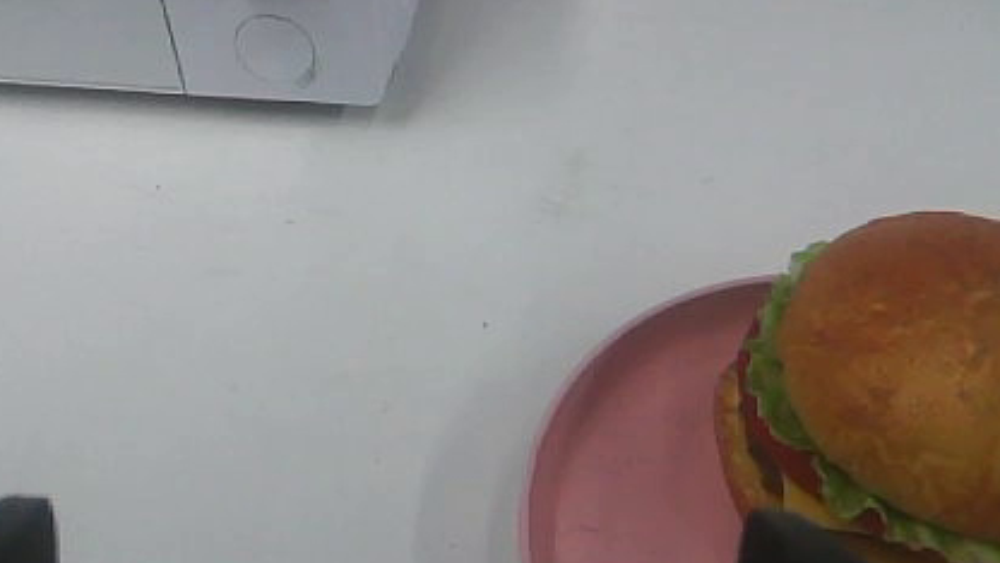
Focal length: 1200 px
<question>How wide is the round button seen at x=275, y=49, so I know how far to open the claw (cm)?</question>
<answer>3.5</answer>
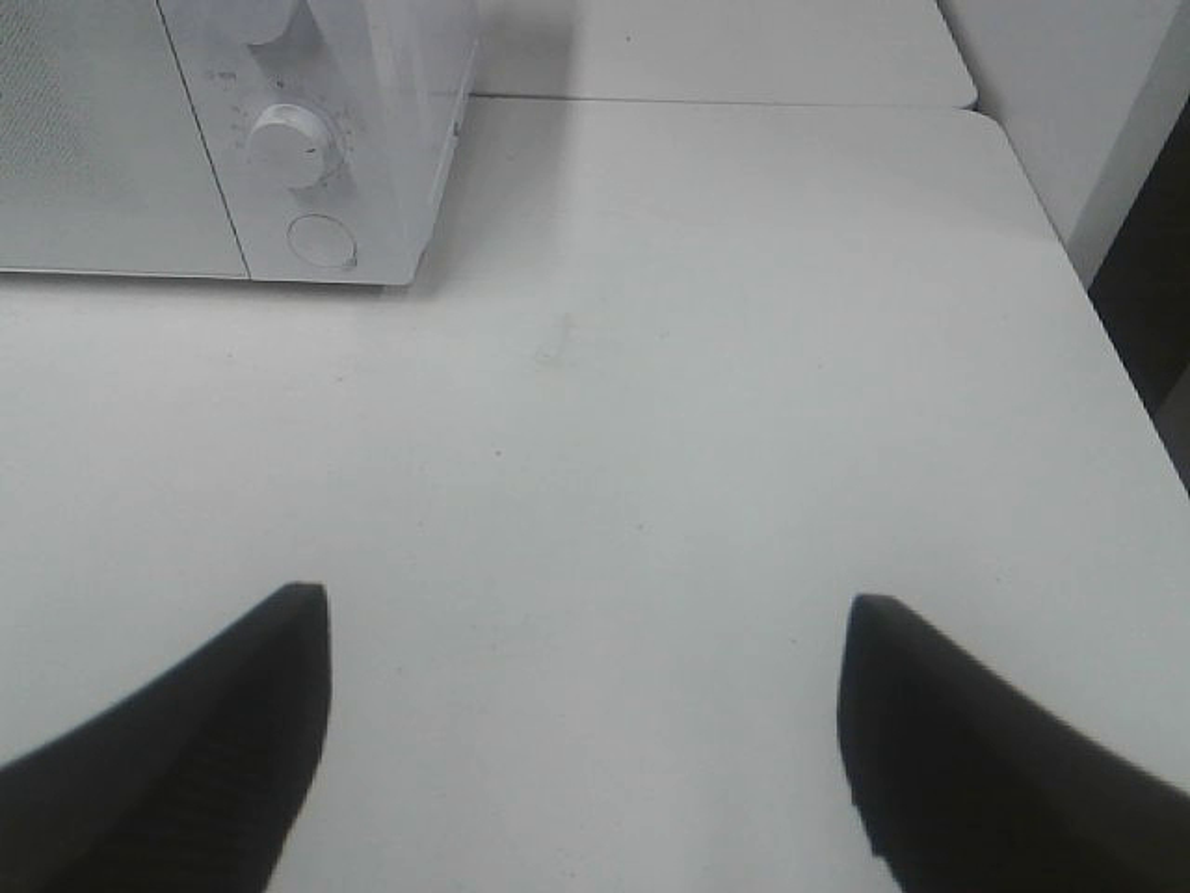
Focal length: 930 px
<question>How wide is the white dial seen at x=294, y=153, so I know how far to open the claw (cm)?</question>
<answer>4.1</answer>
